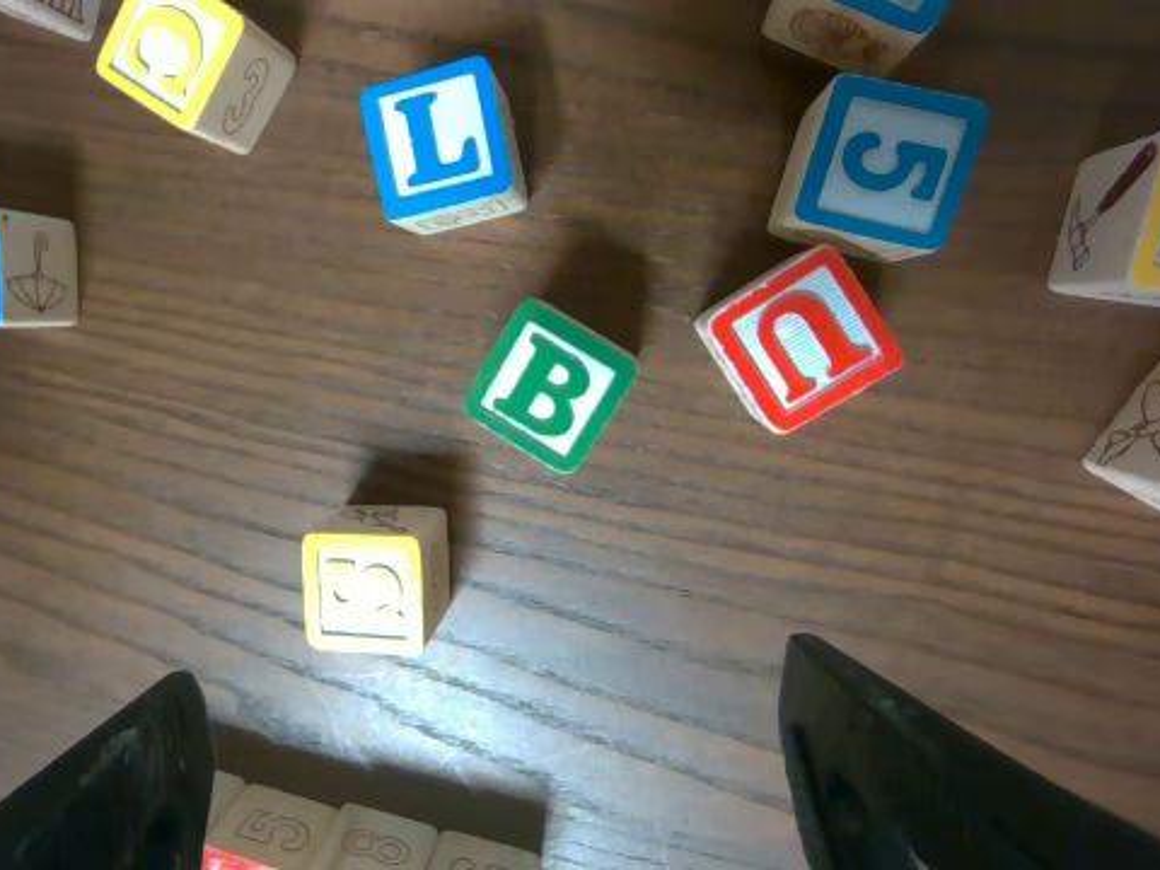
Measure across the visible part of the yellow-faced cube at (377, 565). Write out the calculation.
Real size: about 3.5 cm
Edge pixels: (377, 508), (377, 651)
Size in the image = 651 - 508 = 143 px
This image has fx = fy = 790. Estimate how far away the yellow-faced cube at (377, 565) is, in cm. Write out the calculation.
Depth = focal length * real size / size in the image = 790 * 3.5 / 143 = 19.3 cm
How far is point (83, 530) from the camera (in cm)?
23.8
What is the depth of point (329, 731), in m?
0.231
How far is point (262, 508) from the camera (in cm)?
22.5
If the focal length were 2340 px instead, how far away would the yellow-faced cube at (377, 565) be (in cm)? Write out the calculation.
Depth = focal length * real size / size in the image = 2340 * 3.5 / 143 = 57.3 cm
